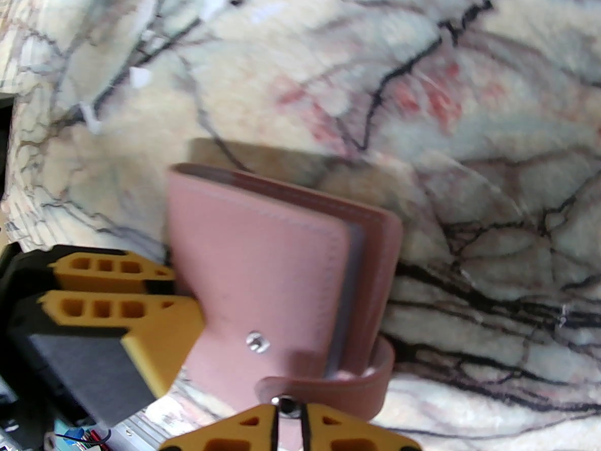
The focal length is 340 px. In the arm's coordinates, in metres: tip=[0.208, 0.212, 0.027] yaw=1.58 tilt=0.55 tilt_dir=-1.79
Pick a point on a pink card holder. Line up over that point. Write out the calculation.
Pink card holder: at (287, 267)
Spot straight below the gripper: (301, 389)
Error right in the picture ~ -0.012 m
Error up in the picture ~ 0.032 m
Picture right, in the arm's axes = (cos(yaw), sin(yaw)) = (cos(1.58), sin(1.58)) = (-0.009, 1.000)
Picture up, in the arm's axes = (-sin(yaw), cos(yaw)) = (-1.000, -0.009)
Move = error right * picture right + error up * picture up = -0.012 * (-0.009, 1.000) + 0.032 * (-1.000, -0.009) = (-0.032, -0.012) m
New position = tip + move = (0.208, 0.212) + (-0.032, -0.012) = (0.176, 0.200) m
Length of the move = sqrt((-0.032)**2 + (-0.012)**2) = 0.034 m
Lined up to begin with (within 0.02 m)? 0.034 >= 0.02, so no
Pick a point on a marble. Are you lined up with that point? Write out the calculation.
Marble: at (474, 98)
Spot straight below the gripper: (301, 389)
Error right in the picture ~ 0.032 m
Error up in the picture ~ 0.080 m
Picture right, in the arm's axes = (cos(yaw), sin(yaw)) = (cos(1.58), sin(1.58)) = (-0.009, 1.000)
Picture up, in the arm's axes = (-sin(yaw), cos(yaw)) = (-1.000, -0.009)
Move = error right * picture right + error up * picture up = 0.032 * (-0.009, 1.000) + 0.080 * (-1.000, -0.009) = (-0.080, 0.031) m
New position = tip + move = (0.208, 0.212) + (-0.080, 0.031) = (0.128, 0.243) m
Length of the move = sqrt((-0.080)**2 + 0.031**2) = 0.086 m
Lined up (within 0.02 m)? 0.086 >= 0.02, so no
